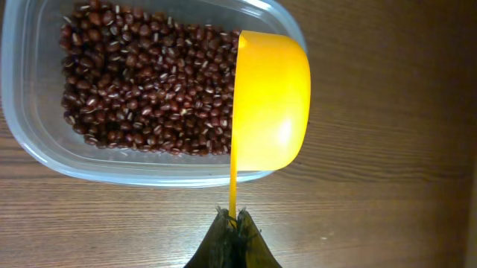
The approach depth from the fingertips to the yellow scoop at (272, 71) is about 37 millimeters.
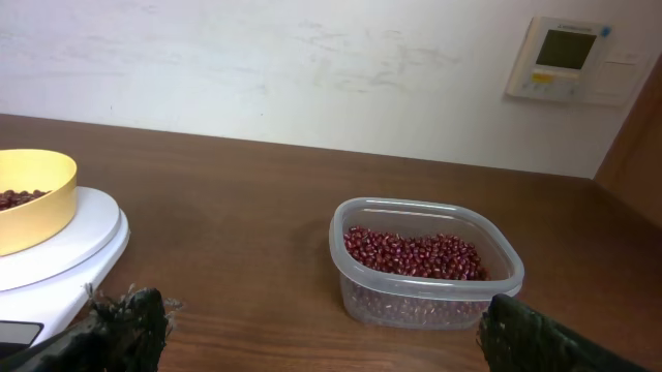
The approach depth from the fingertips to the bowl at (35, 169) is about 223 millimeters.
